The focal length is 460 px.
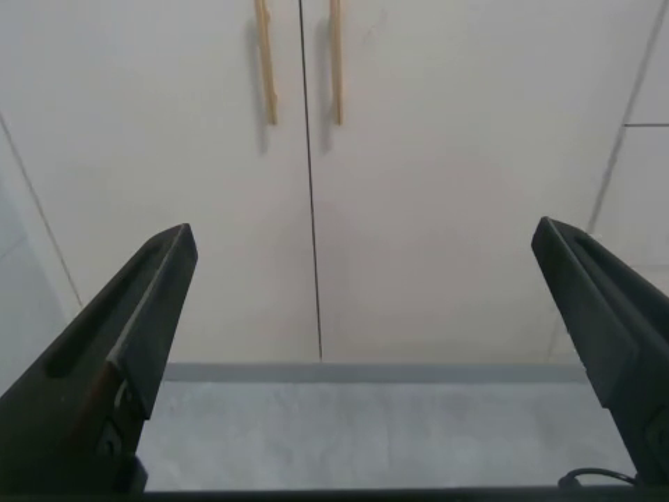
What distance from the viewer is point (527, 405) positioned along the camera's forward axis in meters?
0.895

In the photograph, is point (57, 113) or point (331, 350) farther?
point (331, 350)

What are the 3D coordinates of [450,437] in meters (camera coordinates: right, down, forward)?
(0.219, 0.352, 0.850)

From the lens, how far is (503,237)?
2.279ft

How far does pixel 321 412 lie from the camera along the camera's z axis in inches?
35.34

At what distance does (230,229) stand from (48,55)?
313 mm

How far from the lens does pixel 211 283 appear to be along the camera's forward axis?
29.31 inches

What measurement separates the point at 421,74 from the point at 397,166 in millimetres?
124

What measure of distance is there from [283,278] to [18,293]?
39.5cm

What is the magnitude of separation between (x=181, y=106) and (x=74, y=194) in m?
0.216

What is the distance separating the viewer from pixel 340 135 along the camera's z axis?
60.5 cm

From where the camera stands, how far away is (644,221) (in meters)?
0.683

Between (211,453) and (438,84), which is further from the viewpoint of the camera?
(211,453)

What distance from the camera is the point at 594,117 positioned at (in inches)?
23.17

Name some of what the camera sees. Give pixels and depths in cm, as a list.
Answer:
- grey floor [363, 432]: 85.9 cm

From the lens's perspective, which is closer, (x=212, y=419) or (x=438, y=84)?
(x=438, y=84)

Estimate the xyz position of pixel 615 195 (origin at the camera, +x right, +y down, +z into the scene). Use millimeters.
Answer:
(408, -80, 656)

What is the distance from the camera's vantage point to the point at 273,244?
70.5 centimetres
